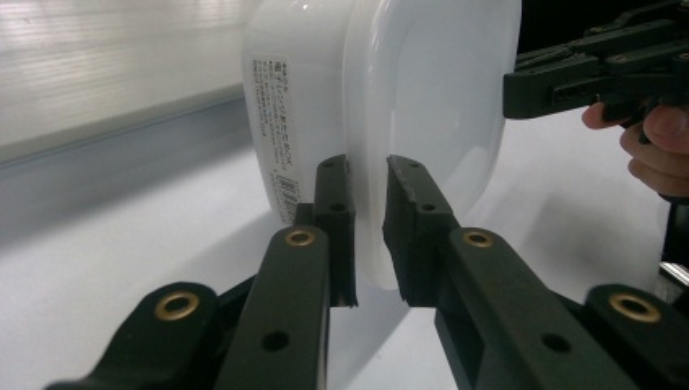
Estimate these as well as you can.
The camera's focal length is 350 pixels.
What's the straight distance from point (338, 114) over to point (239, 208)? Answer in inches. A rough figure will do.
about 4 inches
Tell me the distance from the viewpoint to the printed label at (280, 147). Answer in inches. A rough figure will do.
about 6 inches
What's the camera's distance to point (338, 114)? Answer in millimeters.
about 117 millimeters
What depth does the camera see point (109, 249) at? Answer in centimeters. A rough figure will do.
about 16 centimeters
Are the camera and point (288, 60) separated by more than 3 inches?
yes
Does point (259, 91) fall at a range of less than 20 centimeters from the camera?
yes
